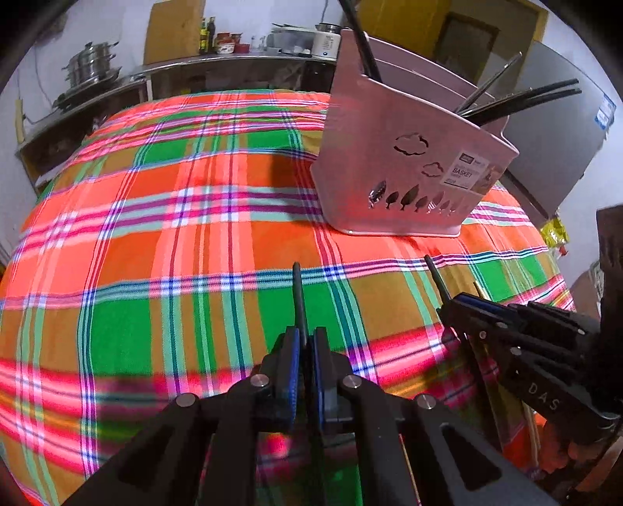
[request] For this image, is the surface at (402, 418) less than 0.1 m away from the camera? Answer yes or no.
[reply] Yes.
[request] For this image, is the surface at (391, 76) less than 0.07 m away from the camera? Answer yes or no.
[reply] No.
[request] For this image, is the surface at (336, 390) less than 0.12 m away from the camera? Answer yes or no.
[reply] Yes.
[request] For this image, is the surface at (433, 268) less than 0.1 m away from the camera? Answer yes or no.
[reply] No.
